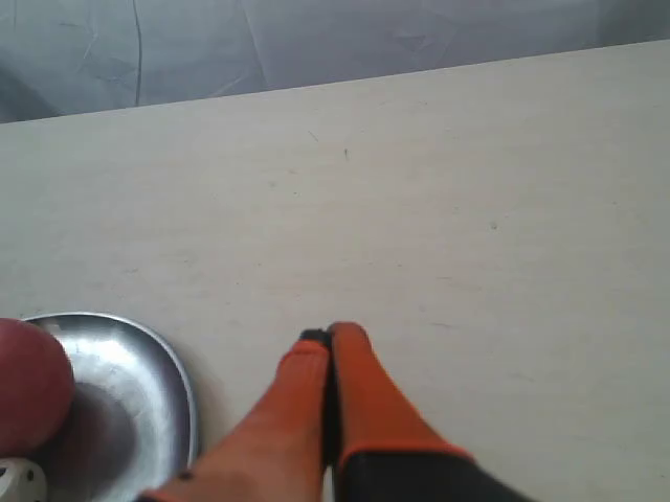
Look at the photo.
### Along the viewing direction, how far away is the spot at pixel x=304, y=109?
Approx. 62.0 cm.

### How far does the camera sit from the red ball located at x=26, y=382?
Approx. 28.8 cm.

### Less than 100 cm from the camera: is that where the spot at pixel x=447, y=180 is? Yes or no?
Yes.

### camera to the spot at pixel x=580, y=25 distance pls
Approx. 69.7 cm.

